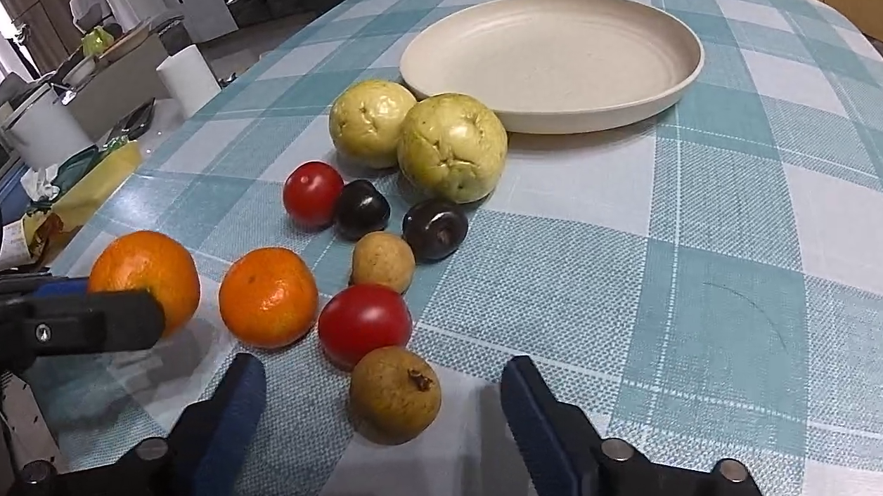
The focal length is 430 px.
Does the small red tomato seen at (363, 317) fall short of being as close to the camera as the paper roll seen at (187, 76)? no
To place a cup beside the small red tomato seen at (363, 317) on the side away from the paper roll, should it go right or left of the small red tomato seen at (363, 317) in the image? right
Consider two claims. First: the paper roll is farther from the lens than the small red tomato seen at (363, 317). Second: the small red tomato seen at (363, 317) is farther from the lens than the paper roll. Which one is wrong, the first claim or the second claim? the second claim
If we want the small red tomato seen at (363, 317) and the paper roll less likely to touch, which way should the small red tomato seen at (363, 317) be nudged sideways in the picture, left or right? right
